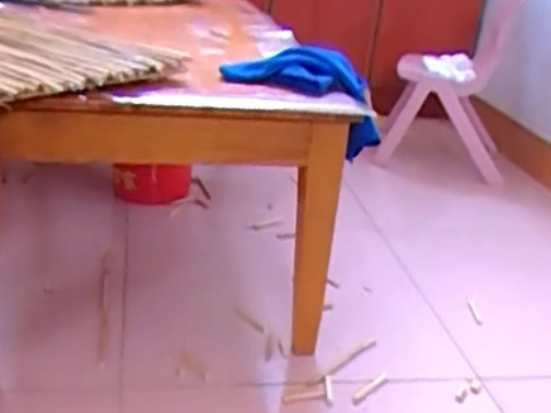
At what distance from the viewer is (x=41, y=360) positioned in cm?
114.1

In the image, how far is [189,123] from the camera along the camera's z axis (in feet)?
3.31

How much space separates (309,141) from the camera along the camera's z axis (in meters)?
1.07

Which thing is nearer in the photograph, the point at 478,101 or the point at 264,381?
the point at 264,381

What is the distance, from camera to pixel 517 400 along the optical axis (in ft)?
3.74

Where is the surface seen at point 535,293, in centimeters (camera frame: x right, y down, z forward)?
(67.6, 22.6, 188.4)

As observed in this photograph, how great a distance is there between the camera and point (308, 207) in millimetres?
1161

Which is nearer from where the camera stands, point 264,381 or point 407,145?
point 264,381

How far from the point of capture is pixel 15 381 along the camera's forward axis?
3.605 ft

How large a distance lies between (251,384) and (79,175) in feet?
2.69

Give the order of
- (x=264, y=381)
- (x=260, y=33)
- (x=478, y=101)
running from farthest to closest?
(x=478, y=101)
(x=260, y=33)
(x=264, y=381)

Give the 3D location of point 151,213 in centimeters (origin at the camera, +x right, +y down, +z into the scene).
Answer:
(-28.6, 1.6, 169.8)

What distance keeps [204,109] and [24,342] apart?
50.8 cm

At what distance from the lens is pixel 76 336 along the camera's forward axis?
119.2 cm

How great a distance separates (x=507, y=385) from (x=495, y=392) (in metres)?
0.04

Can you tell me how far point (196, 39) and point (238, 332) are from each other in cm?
58.4

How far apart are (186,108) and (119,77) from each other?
10.2 cm

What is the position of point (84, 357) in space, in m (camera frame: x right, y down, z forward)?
(-0.295, 0.233, 1.137)

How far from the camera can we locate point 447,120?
2.11 m

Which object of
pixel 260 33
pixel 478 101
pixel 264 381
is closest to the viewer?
pixel 264 381

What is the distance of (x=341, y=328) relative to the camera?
4.707 feet

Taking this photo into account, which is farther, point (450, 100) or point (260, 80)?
point (450, 100)

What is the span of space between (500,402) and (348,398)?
9.60 inches
